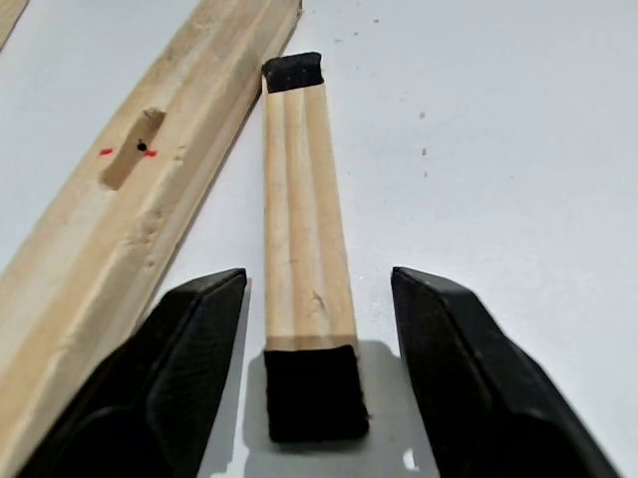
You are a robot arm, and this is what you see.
- Quick one: is the loose crossbar @ 304,200 under 4 cm wide? Write 1 for yes and 0 for no.
- 1
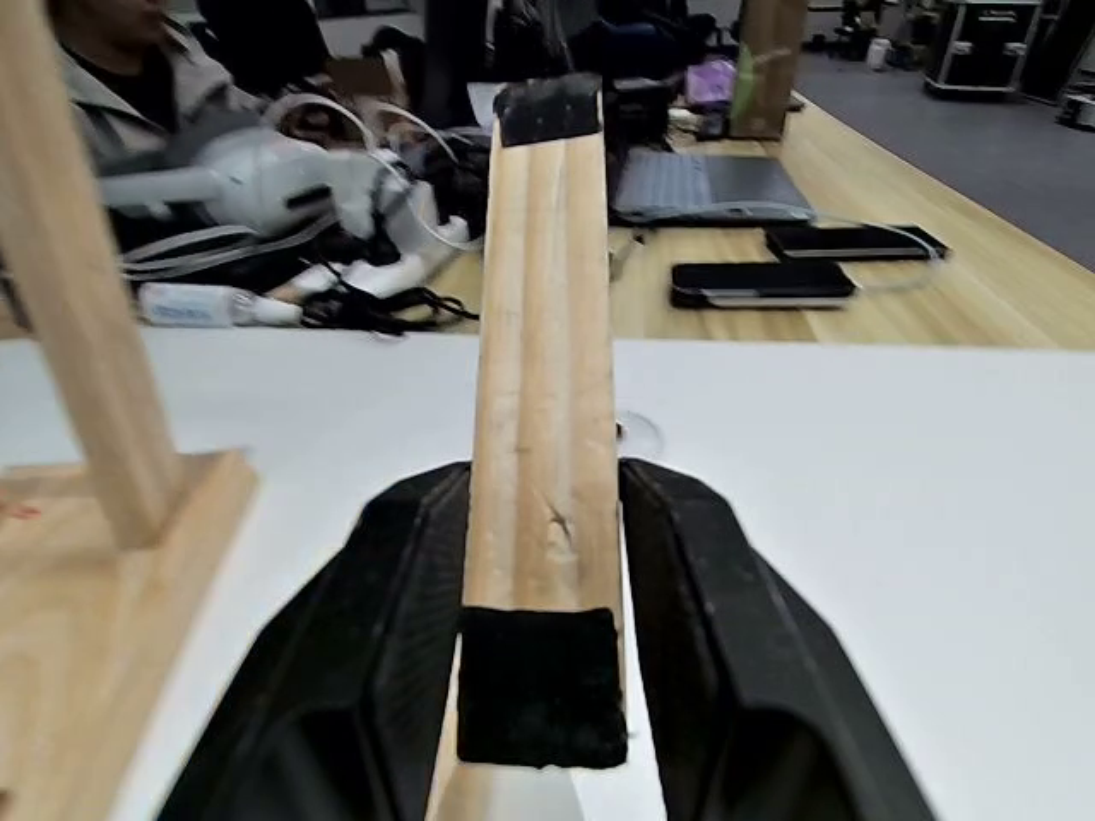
- Quick one: is the wooden leg @ 543,342 under 1 cm wide? Write 1 for yes and 0 for no.
- 0
